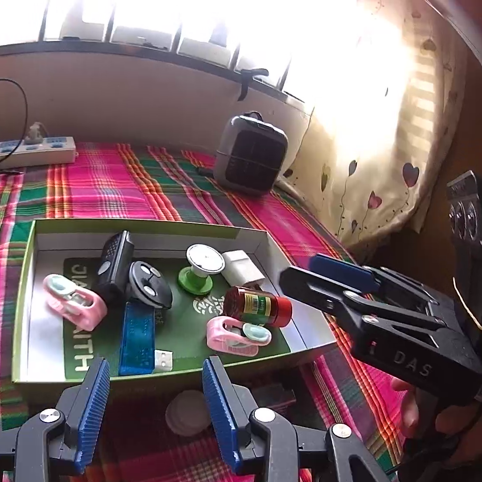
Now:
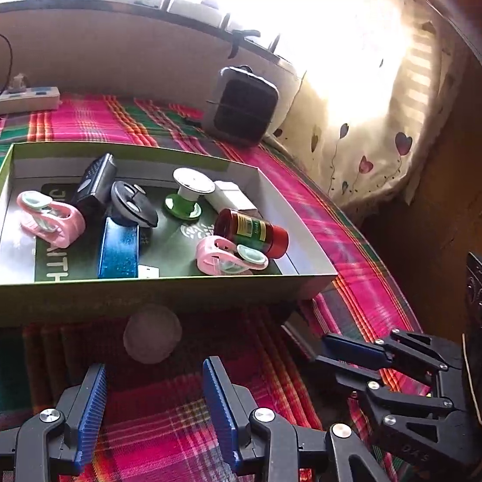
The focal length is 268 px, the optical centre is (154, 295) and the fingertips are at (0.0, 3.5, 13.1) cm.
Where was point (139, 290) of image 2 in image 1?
[157, 382]
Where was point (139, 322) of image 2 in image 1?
[156, 405]
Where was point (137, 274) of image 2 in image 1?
[154, 360]
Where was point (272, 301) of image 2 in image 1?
[275, 369]
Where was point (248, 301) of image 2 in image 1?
[253, 375]
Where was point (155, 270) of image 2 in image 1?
[169, 354]
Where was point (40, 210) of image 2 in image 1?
[66, 297]
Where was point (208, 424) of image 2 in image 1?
[211, 481]
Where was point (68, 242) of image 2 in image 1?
[92, 326]
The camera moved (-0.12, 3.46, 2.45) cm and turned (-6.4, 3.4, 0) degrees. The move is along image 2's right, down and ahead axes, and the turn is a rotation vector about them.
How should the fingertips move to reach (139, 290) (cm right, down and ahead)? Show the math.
In image 1: (157, 382)
Lens distortion: small
With the camera's turn undone = (157, 382) rotated by (6.4, -3.4, 0) degrees = (141, 350)
Parallax in y = 350 − 290 = 60 px
Pixels from centre = 350 − 295 = 55 px
Depth = (focal length × move down − pixels from centre × move ahead) / parallax = (268 × 3.46 − 55 × 2.45) / 60 = (927.28 − 134.75) / 60 = 792.53 / 60 = 13.2 cm
Right of the camera = (x − centre x) × depth / focal length = (139 − 154) × 13.2 / 268 = -0.7 cm
Down from the camera = (y − centre y) × depth / focal length = (290 − 295) × 13.2 / 268 = -0.2 cm
From the fingertips = (right, down, depth) − fingertips = (-0.7, -0.2, 13.2) − (0.0, 3.5, 13.1) = (-0.7, -3.7, 0.1) cm
Is that point where the fingertips would close? no
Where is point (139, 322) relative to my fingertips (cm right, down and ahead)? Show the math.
In image 1: (156, 405)
Lens distortion: too large to triangulate
Depth ≈ 13.3 cm
Right of the camera = (x − centre x) × depth / focal length = (139 − 154) × 13.3 / 268 = -0.7 cm
Down from the camera = (y − centre y) × depth / focal length = (322 − 295) × 13.3 / 268 = 1.3 cm
From the fingertips = (right, down, depth) − fingertips = (-0.7, 1.3, 13.3) − (0.0, 3.5, 13.1) = (-0.7, -2.2, 0.2) cm
Is that point where the fingertips would close? no
